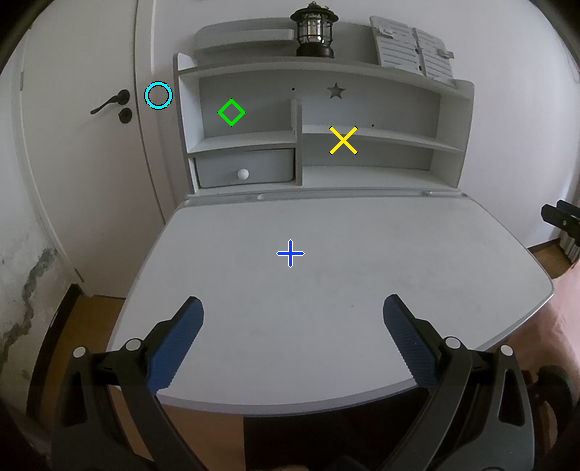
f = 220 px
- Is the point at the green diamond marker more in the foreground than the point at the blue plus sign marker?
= no
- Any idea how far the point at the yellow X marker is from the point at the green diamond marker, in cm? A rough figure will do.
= 32
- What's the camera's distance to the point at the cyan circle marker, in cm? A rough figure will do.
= 47
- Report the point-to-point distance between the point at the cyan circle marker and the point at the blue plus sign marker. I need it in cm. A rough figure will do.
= 60
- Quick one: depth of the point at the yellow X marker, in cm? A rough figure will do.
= 58
